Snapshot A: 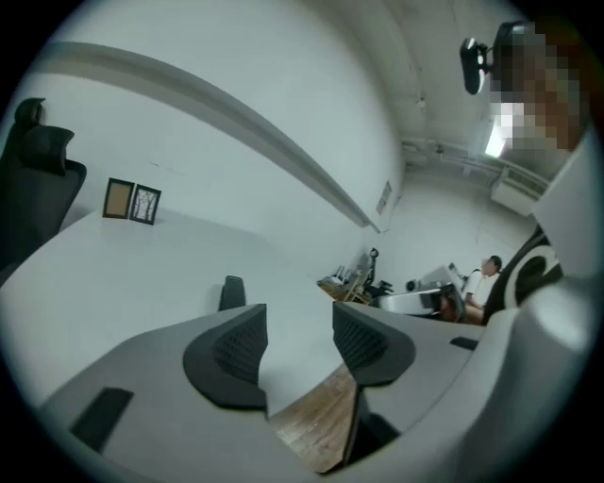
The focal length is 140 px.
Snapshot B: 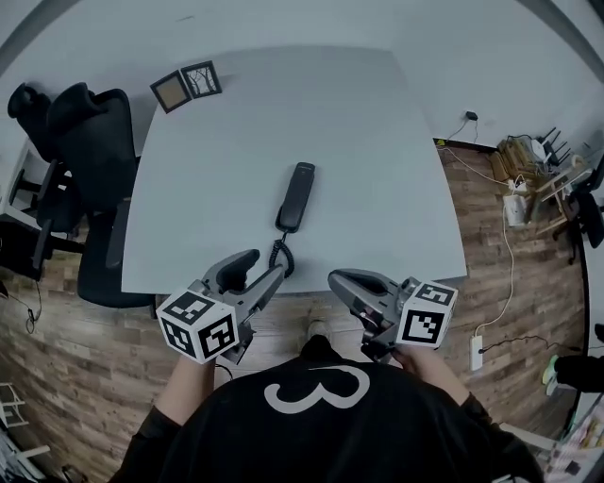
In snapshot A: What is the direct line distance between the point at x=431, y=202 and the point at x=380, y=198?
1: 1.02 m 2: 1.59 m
1: 1.02 m
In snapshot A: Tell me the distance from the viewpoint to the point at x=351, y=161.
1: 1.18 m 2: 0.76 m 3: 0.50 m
1: 1.18 m
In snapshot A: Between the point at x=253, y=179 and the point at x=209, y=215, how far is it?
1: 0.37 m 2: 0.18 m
1: 0.37 m
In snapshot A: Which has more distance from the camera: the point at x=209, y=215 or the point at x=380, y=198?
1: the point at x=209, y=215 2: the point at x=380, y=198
2: the point at x=380, y=198
